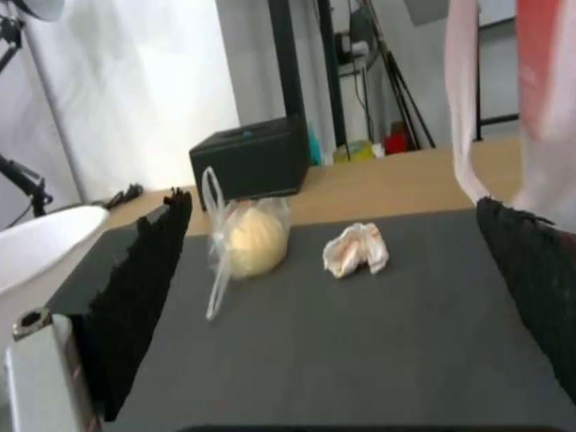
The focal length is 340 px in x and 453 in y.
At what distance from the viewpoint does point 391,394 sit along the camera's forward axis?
25.7 cm

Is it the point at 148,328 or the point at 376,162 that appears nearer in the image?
the point at 148,328

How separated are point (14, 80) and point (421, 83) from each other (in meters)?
2.629

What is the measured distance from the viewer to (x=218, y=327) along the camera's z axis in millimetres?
376

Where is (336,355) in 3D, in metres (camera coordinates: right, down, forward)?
(0.044, 0.092, 0.301)

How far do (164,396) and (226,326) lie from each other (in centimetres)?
7.9

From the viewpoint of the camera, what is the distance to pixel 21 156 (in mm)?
998

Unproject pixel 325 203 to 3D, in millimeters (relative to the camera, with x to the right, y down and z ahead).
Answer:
(65, -17, 573)

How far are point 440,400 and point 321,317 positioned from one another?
129 millimetres

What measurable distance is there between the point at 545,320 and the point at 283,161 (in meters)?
0.552

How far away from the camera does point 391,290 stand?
0.349m

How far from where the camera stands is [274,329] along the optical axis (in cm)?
34.9

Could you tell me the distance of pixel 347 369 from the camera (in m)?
0.286

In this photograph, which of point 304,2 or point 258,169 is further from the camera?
point 304,2

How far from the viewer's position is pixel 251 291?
0.412 m

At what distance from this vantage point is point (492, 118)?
257.3 cm

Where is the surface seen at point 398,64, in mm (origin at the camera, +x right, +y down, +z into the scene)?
(918, -944, 2744)

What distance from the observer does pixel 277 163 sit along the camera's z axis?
0.628 m

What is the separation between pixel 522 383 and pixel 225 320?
0.277m

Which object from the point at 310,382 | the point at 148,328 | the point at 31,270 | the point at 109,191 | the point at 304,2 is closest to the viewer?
the point at 148,328

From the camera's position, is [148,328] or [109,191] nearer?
[148,328]

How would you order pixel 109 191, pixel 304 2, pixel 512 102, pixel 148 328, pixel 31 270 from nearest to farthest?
pixel 148 328
pixel 31 270
pixel 109 191
pixel 304 2
pixel 512 102

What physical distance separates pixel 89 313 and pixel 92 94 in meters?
0.982
